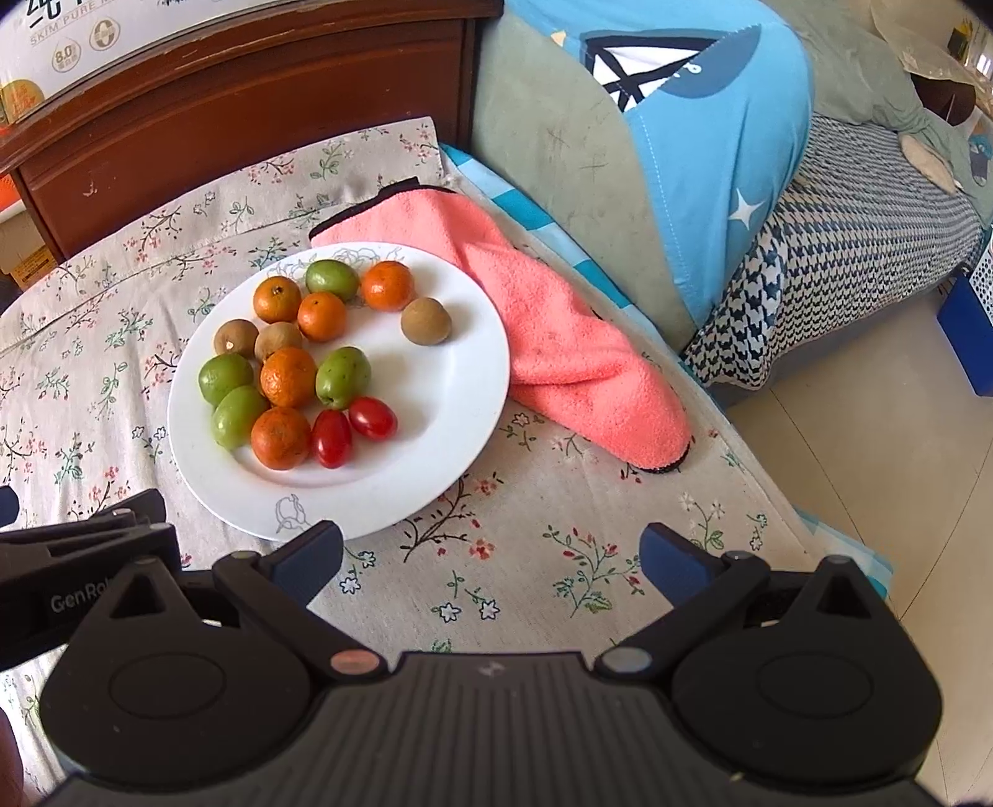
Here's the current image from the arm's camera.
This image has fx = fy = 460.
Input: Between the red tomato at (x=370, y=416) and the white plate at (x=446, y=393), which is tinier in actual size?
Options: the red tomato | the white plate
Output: the red tomato
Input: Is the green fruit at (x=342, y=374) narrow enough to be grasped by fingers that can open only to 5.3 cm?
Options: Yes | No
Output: Yes
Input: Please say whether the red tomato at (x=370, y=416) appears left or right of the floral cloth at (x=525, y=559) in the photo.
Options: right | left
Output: left
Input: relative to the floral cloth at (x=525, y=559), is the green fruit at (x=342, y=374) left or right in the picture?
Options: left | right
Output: left
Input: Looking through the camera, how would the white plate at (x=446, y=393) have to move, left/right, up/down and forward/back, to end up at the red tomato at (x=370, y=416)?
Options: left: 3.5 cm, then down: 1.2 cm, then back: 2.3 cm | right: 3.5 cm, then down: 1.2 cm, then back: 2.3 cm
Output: left: 3.5 cm, then down: 1.2 cm, then back: 2.3 cm
